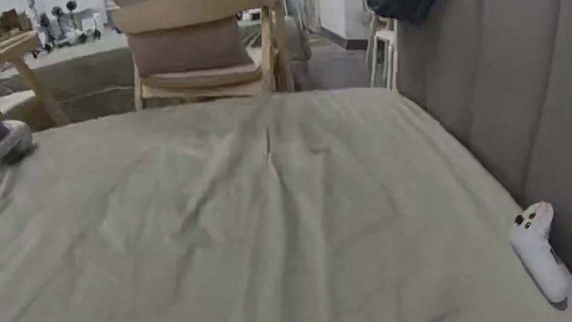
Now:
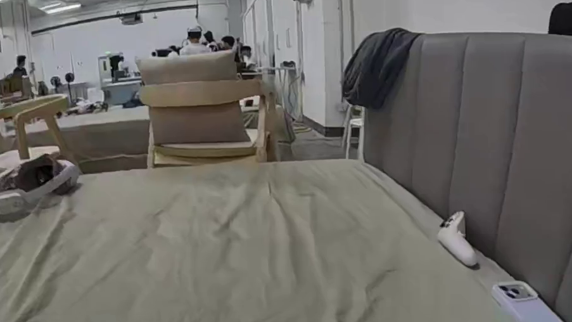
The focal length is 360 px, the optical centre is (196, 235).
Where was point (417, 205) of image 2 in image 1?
[477, 171]
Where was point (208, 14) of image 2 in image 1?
out of view
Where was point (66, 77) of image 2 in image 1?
[68, 5]
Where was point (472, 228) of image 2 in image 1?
[561, 227]
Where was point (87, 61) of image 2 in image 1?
out of view
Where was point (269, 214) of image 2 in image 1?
[262, 190]
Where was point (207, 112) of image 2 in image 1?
[198, 32]
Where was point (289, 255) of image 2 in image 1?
[281, 282]
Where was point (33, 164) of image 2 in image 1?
out of view
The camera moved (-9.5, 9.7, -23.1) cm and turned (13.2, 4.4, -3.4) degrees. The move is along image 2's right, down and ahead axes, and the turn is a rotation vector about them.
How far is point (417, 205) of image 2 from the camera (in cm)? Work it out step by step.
Same point in image 1: (477, 171)
Lens distortion: too large to triangulate
Depth: about 70.5 cm
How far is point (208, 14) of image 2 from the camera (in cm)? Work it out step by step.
Same point in image 1: out of view, so can't triangulate
Depth: about 680.4 cm
